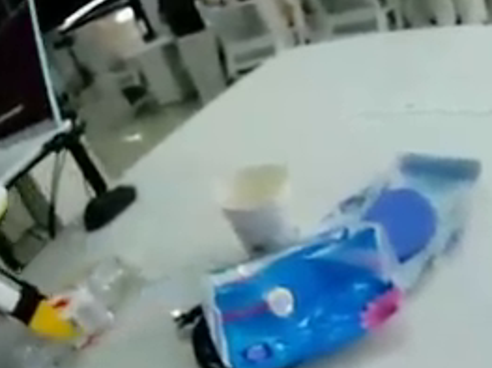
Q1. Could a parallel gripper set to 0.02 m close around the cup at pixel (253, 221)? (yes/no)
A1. no

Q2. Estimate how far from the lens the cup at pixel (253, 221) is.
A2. 12.6 in

